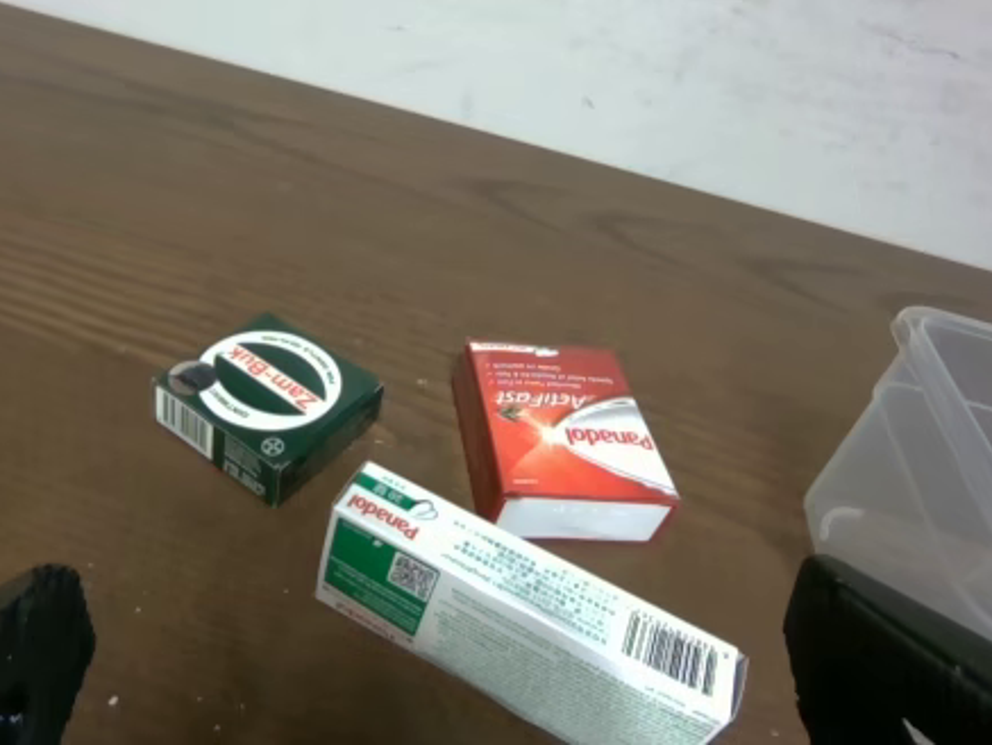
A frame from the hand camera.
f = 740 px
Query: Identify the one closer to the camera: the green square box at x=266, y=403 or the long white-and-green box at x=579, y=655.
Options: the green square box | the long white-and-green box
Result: the long white-and-green box
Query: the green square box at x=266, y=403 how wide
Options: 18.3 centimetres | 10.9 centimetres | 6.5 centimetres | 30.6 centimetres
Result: 6.5 centimetres
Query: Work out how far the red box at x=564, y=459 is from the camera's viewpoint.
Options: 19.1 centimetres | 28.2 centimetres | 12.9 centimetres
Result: 28.2 centimetres
